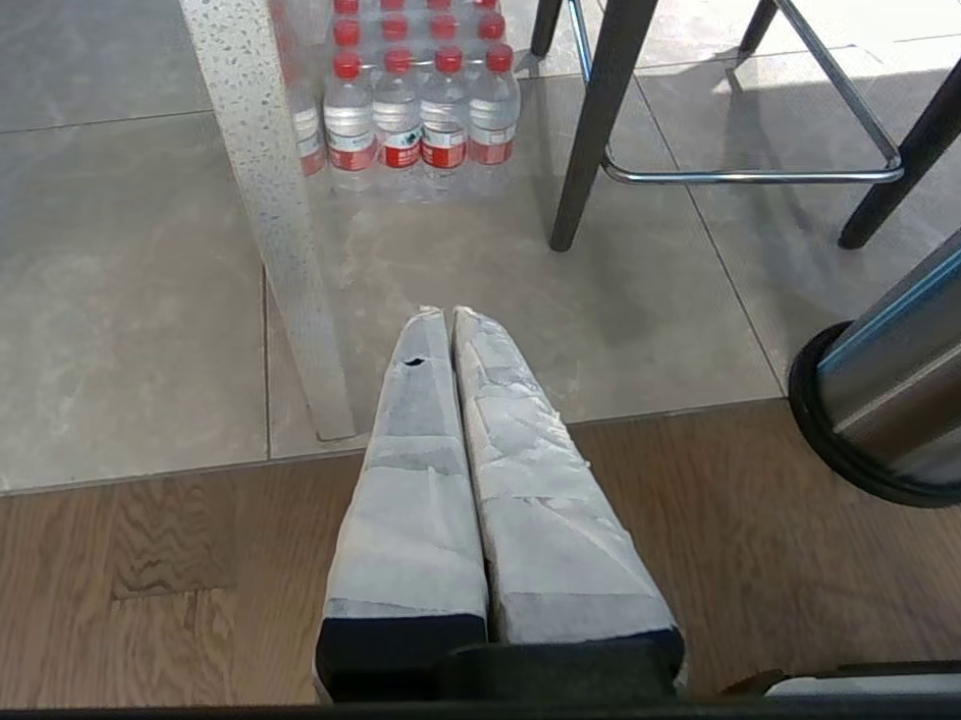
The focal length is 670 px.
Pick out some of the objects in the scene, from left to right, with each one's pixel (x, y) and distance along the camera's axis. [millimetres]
clear plastic water bottle: [346, 32], 823 mm
clear plastic water bottle: [348, 101], 813 mm
clear plastic water bottle: [394, 26], 823 mm
clear plastic water bottle: [396, 116], 831 mm
clear plastic water bottle: [443, 97], 812 mm
clear plastic water bottle: [443, 26], 821 mm
clear plastic water bottle: [490, 25], 825 mm
clear plastic water bottle: [494, 102], 821 mm

